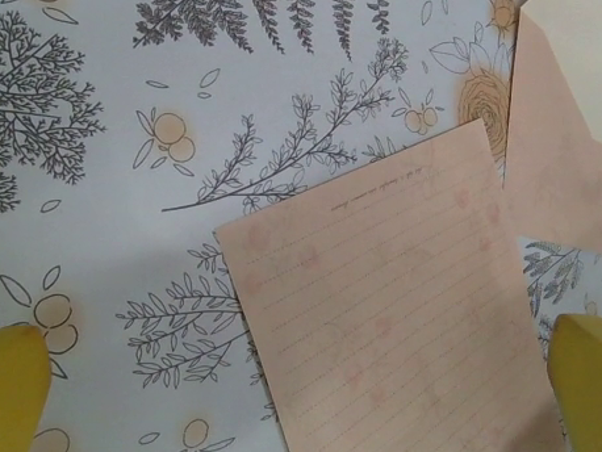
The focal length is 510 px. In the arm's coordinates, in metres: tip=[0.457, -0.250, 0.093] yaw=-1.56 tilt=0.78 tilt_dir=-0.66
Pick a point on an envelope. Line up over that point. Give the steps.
Envelope: at (588, 171)
Where the gripper would land: (167, 300)
Error right in the image ≈ 0.236 m
Error up in the image ≈ 0.049 m
Image right, in the arm's axes = (cos(yaw), sin(yaw)) = (cos(-1.56), sin(-1.56)) = (0.011, -1.000)
Image up, in the arm's axes = (-sin(yaw), cos(yaw)) = (1.000, 0.011)
Move = error right · image right + error up · image up = 0.236 · (0.011, -1.000) + 0.049 · (1.000, 0.011) = (0.052, -0.235) m
Target = tip + move = (0.457, -0.250) + (0.052, -0.235) = (0.509, -0.485) m
Distance to move = √(0.052² + (-0.235)²) = 0.241 m
Lined up before the move (within 0.02 m)? 0.241 ≥ 0.02, so no
